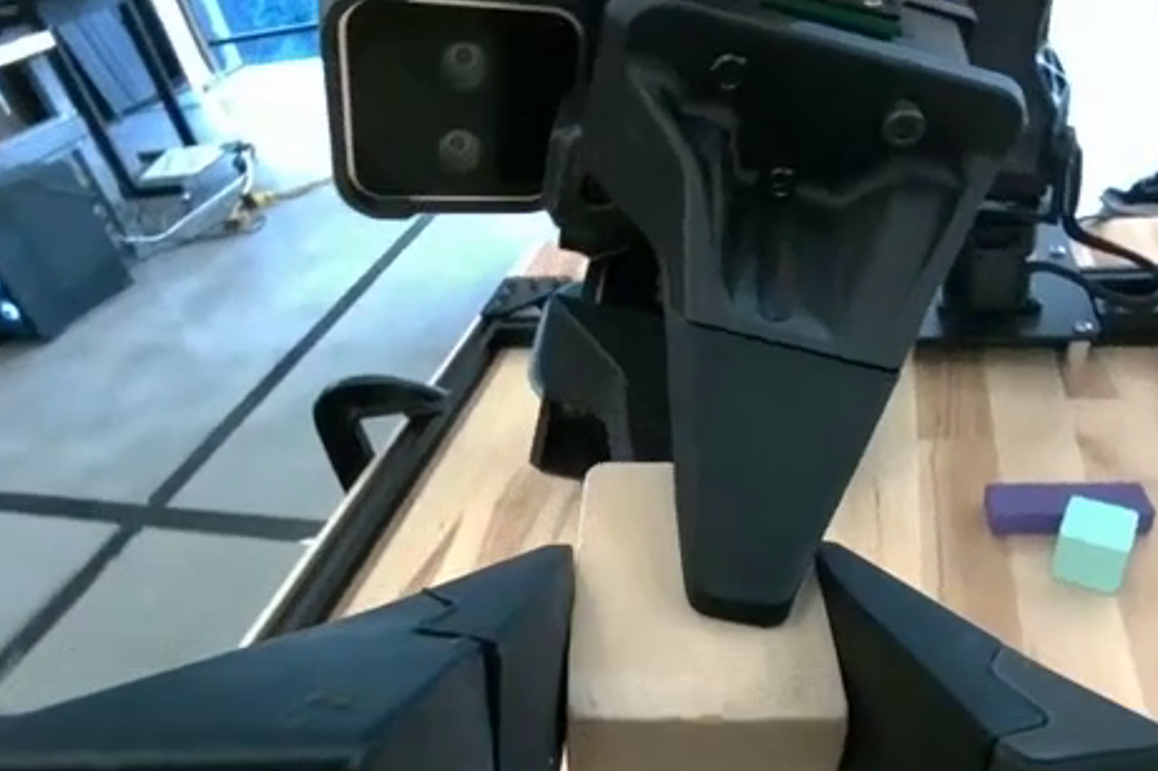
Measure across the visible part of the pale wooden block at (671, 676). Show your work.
Physical size ≈ 3.0 cm
Opposite edges: (568, 676), (840, 676)
Size in the image = 840 - 568 = 272 px
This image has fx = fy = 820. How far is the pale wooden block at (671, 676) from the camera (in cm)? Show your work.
Distance from the camera = focal length * physical size / size in the image = 820 * 3.0 / 272 = 9.0 cm
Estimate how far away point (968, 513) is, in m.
0.440
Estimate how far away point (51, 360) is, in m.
2.795
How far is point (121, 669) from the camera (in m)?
1.604
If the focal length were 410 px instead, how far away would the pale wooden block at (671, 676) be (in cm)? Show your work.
Distance from the camera = focal length * physical size / size in the image = 410 * 3.0 / 272 = 4.5 cm
